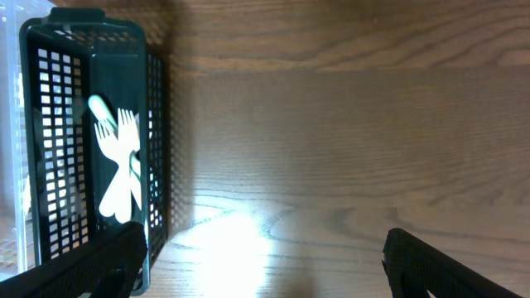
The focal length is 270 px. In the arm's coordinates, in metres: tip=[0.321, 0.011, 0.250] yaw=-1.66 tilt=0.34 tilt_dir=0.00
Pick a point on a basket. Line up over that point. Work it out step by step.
Basket: at (89, 57)
Where the gripper would land: (270, 157)
Offset right in the picture: about -0.235 m
Offset up in the picture: about 0.129 m
Picture right, in the arm's axes = (cos(yaw), sin(yaw)) = (cos(-1.66), sin(-1.66)) = (-0.089, -0.996)
Picture up, in the arm's axes = (-sin(yaw), cos(yaw)) = (0.996, -0.089)
Move = offset right * picture right + offset up * picture up = -0.235 * (-0.089, -0.996) + 0.129 * (0.996, -0.089) = (0.149, 0.223) m
Target = tip + move = (0.321, 0.011) + (0.149, 0.223) = (0.470, 0.234) m
Distance to move = sqrt(0.149^2 + 0.223^2) = 0.268 m
Lined up before the move (within 0.02 m)? 0.268 >= 0.02, so no
